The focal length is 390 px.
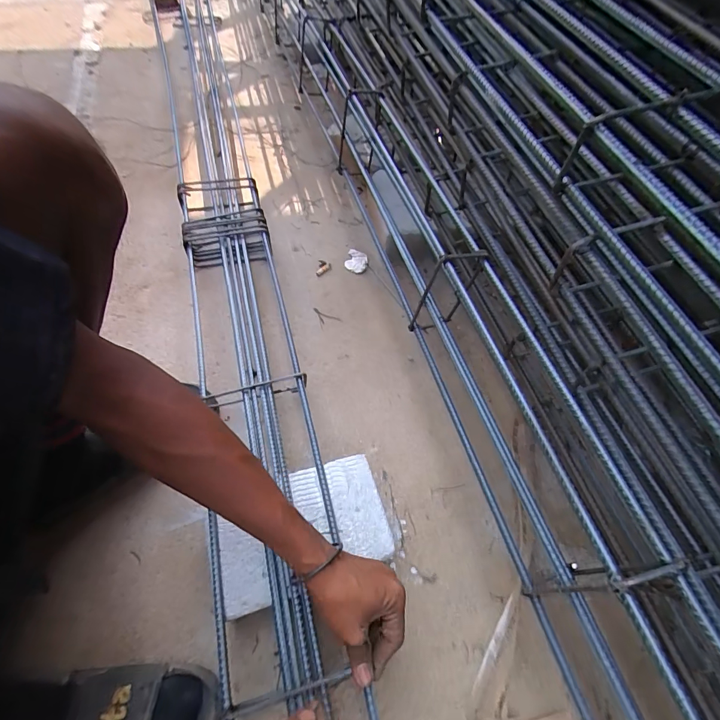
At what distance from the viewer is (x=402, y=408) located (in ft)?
2.032

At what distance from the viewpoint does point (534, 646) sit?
454 mm

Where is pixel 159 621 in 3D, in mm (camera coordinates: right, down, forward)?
(-235, 307, 461)

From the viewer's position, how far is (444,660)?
45.9 cm

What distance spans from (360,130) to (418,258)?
1.052ft

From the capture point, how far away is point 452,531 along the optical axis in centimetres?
53.4

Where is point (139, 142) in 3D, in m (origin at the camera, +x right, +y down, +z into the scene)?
(-0.571, -0.563, 1.015)

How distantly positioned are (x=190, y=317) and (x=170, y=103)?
0.763 meters

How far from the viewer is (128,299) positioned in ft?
2.304

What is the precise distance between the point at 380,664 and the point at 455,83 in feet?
2.105

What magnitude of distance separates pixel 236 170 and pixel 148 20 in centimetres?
108.3

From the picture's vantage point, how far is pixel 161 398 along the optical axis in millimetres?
303

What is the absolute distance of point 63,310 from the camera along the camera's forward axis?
0.784 ft

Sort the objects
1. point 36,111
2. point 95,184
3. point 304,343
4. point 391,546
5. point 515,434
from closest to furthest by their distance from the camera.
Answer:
point 36,111
point 95,184
point 391,546
point 515,434
point 304,343

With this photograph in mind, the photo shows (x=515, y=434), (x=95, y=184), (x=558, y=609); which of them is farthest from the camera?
(x=515, y=434)

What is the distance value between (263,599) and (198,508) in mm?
168

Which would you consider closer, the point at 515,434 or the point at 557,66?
the point at 557,66

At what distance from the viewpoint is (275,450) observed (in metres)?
0.501

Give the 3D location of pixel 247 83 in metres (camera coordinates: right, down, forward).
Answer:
(-0.350, -0.864, 1.227)

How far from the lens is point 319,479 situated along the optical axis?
483 mm

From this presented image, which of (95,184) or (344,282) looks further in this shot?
(344,282)

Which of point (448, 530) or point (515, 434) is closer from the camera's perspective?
point (448, 530)

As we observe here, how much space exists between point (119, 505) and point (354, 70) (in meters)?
1.122
